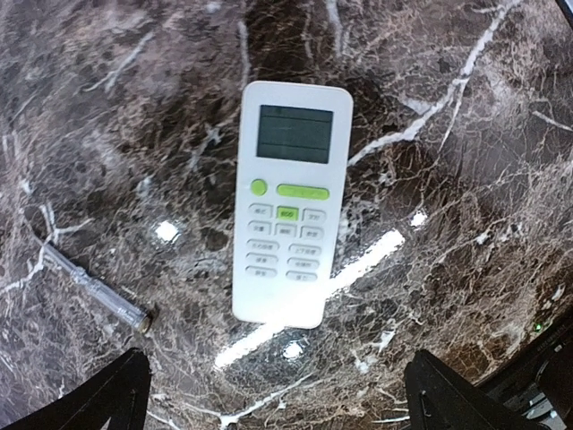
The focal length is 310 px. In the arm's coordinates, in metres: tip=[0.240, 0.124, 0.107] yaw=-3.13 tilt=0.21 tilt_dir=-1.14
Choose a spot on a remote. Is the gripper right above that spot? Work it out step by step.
Remote: pixel (295, 124)
Going straight down, the gripper lands at: (291, 273)
Offset right in the picture ≈ 0.002 m
Offset up in the picture ≈ 0.080 m
Picture right, in the arm's axes = (cos(yaw), sin(yaw)) = (cos(-3.13), sin(-3.13)) = (-1.000, -0.012)
Picture up, in the arm's axes = (-sin(yaw), cos(yaw)) = (0.012, -1.000)
Move = offset right × picture right + offset up × picture up = 0.002 × (-1.000, -0.012) + 0.080 × (0.012, -1.000) = (-0.001, -0.080) m
Goal = tip + move = (0.240, 0.124) + (-0.001, -0.080) = (0.239, 0.044) m
Distance to move = √((-0.001)² + (-0.080)²) = 0.080 m
Lined up (within 0.02 m)? 0.080 ≥ 0.02, so no
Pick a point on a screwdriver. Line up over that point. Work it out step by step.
Screwdriver: pixel (126, 311)
Going straight down, the gripper lands at: (291, 273)
Offset right in the picture ≈ -0.120 m
Offset up in the picture ≈ -0.043 m
Picture right, in the arm's axes = (cos(yaw), sin(yaw)) = (cos(-3.13), sin(-3.13)) = (-1.000, -0.012)
Picture up, in the arm's axes = (-sin(yaw), cos(yaw)) = (0.012, -1.000)
Move = offset right × picture right + offset up × picture up = -0.120 × (-1.000, -0.012) + (-0.043) × (0.012, -1.000) = (0.119, 0.044) m
Goal = tip + move = (0.240, 0.124) + (0.119, 0.044) = (0.359, 0.168) m
Distance to move = √(0.119² + 0.044²) = 0.127 m
Lined up before moving (within 0.02 m)? 0.127 ≥ 0.02, so no
